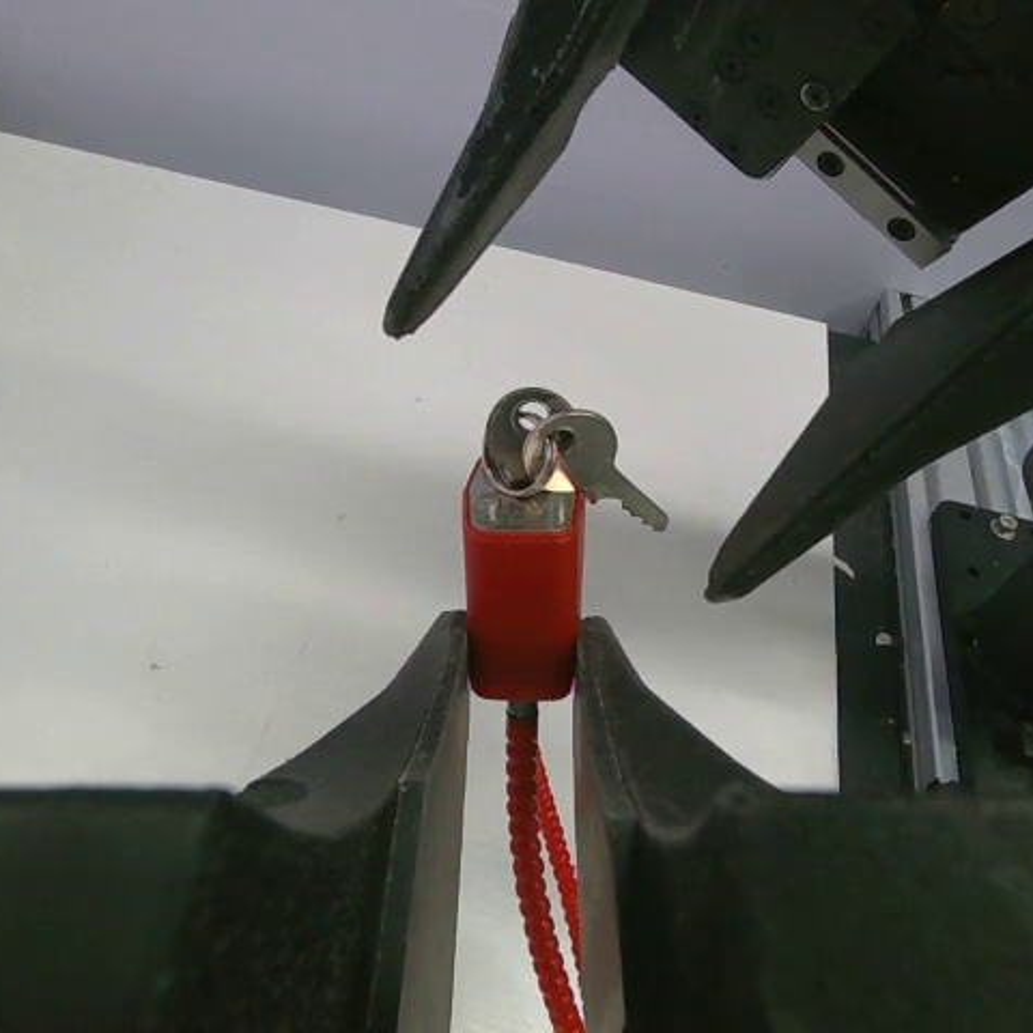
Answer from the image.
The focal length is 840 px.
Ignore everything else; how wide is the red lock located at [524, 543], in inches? approx. 0.7in
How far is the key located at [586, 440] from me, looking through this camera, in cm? approx. 12.9cm
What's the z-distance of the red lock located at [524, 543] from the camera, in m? approx. 0.121m
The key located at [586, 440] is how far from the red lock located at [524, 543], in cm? approx. 2.0cm
